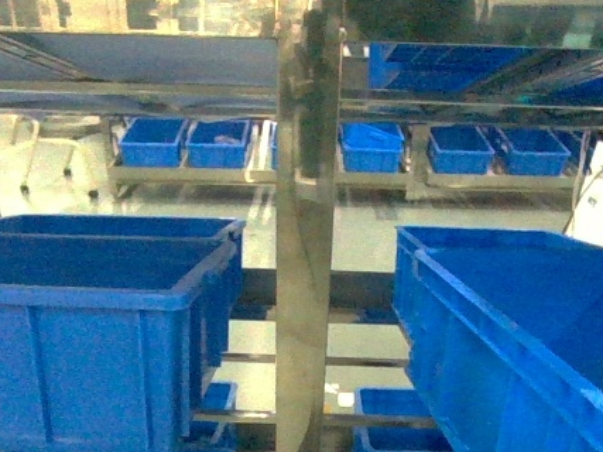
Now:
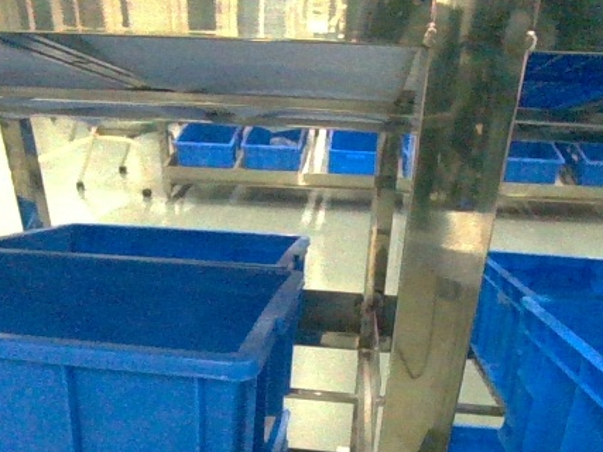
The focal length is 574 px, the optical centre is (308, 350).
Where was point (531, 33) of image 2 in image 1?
[342, 29]
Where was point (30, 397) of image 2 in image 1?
out of view
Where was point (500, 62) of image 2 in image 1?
[325, 51]
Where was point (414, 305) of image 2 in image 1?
[287, 229]
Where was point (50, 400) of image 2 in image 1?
[15, 337]
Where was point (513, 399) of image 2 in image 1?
[414, 336]
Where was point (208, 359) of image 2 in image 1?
[146, 293]
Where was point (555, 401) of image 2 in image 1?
[439, 329]
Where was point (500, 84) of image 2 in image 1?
[328, 62]
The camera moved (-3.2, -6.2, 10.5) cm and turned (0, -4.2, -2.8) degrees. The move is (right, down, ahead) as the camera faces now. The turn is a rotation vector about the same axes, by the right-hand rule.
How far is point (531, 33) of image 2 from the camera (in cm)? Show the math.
Same point in image 1: (342, 29)
Lens distortion: small
With the camera's turn undone = (342, 29) rotated by (0, 4.2, 2.8) degrees = (400, 29)
Shift in x = 400 - 531 = -131 px
Pixels from centre = 400 - 308 = 92 px
Depth = (focal length · move right - pixels from centre · move ahead) / shift = (574 · (-3.2) - 92 · 10.5) / (-131) = (-1836.8 - 966) / (-131) = -2802.8 / (-131) = 21.4 cm
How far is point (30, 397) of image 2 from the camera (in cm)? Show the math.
Same point in image 1: out of view, so can't triangulate
Depth ≈ 43.1 cm
